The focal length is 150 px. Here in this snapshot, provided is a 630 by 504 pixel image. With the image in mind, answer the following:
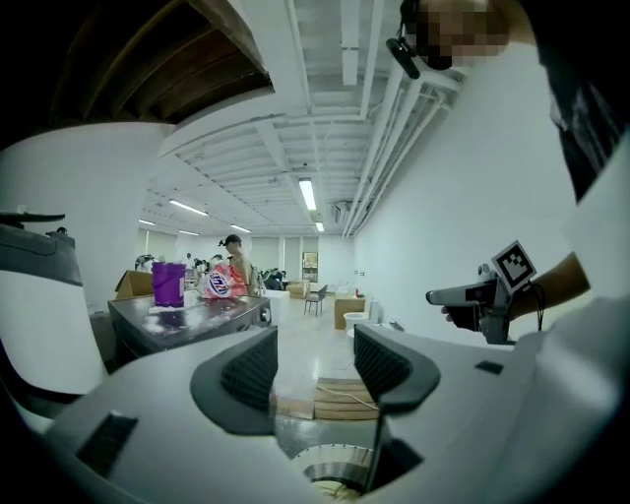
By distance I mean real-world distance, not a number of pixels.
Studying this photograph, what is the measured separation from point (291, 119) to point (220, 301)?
4.966 ft

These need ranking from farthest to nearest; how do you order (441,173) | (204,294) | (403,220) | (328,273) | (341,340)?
(328,273) → (341,340) → (403,220) → (441,173) → (204,294)

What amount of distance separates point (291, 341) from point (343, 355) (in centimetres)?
91.5

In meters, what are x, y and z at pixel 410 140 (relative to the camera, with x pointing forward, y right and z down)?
(1.038, 0.899, -1.058)

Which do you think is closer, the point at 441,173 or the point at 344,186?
the point at 441,173

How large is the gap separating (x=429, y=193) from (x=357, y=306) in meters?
2.273

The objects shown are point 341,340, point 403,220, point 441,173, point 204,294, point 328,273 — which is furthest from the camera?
point 328,273

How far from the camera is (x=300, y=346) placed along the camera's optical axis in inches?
84.20

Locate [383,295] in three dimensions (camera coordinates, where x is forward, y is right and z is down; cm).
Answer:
(237.7, 119.0, 73.2)

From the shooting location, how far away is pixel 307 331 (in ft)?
8.902

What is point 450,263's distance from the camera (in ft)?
2.953

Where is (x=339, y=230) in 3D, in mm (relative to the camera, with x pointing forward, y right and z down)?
(4401, 744, -683)

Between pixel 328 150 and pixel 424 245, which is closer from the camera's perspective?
pixel 424 245

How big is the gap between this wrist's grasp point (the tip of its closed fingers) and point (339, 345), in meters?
2.563

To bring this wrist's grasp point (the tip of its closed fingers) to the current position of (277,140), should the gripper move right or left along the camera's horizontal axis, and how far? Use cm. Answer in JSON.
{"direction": "left", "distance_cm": 46.7}

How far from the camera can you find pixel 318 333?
8.622 feet

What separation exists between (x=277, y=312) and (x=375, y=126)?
342.2 centimetres

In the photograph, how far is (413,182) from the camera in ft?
4.525

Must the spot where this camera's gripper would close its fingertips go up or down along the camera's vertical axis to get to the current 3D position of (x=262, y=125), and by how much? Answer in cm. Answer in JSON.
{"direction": "up", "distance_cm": 133.9}

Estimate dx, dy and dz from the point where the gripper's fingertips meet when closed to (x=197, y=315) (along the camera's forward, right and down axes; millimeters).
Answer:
(315, -423, 167)

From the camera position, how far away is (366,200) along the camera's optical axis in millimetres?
2492

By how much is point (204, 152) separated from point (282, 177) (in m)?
1.269

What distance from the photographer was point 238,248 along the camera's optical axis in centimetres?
164.5

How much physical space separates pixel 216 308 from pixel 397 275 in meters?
2.067

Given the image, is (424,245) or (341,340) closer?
(424,245)

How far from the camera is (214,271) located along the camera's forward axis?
682 mm

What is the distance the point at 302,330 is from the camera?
2758 mm
